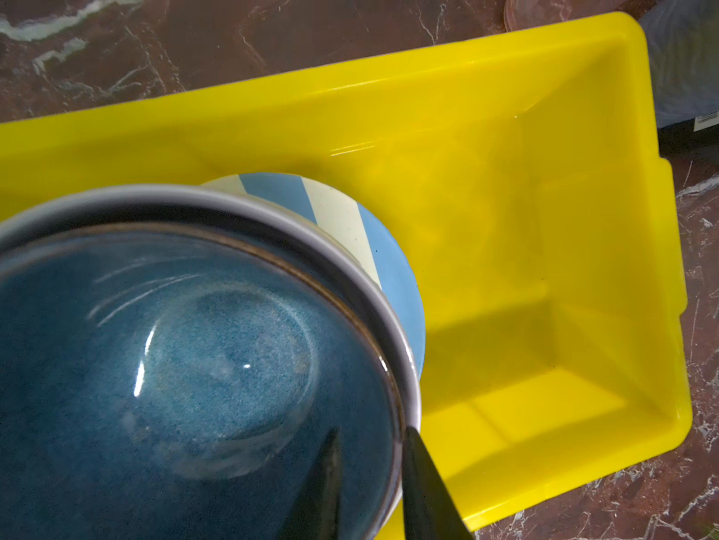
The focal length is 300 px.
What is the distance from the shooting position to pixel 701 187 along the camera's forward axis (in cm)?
28.5

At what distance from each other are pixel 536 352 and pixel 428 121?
0.211 m

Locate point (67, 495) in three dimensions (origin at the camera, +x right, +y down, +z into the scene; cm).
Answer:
(-10.6, 7.7, 11.5)

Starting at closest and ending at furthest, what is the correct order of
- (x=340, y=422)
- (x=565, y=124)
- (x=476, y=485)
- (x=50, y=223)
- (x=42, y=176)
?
(x=50, y=223) < (x=340, y=422) < (x=42, y=176) < (x=476, y=485) < (x=565, y=124)

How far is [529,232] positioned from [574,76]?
0.111 m

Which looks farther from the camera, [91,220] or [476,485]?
[476,485]

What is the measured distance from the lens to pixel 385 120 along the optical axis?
19.7 centimetres

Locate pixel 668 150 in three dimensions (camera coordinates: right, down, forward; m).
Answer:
(0.286, -0.103, 0.267)

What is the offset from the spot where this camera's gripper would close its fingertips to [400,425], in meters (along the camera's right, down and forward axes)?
(0.011, -0.003, 0.005)

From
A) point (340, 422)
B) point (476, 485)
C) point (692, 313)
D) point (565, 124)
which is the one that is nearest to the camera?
point (340, 422)

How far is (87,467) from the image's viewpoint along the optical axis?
4.77 inches

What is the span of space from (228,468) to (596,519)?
368 mm

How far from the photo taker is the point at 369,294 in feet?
0.306

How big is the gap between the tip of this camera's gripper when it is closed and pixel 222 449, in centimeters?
9.5

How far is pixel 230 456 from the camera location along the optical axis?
15.0 centimetres

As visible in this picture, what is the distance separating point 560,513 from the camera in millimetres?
292

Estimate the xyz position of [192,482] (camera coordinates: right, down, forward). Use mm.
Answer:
(-76, 91, 141)

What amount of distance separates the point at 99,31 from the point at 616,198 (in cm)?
36.7

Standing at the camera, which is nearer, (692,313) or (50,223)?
(50,223)

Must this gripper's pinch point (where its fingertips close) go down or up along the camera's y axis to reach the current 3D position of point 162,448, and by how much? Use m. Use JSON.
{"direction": "down", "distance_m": 0.025}

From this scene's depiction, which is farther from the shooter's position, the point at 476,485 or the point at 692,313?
the point at 692,313

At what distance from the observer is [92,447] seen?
0.123 m

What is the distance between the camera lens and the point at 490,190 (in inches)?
10.01

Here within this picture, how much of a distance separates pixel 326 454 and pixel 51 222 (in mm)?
89

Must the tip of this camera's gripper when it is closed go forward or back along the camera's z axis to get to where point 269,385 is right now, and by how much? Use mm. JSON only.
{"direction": "forward", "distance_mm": 59}

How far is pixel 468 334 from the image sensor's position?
0.857 ft

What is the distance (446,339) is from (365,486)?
16.3 cm
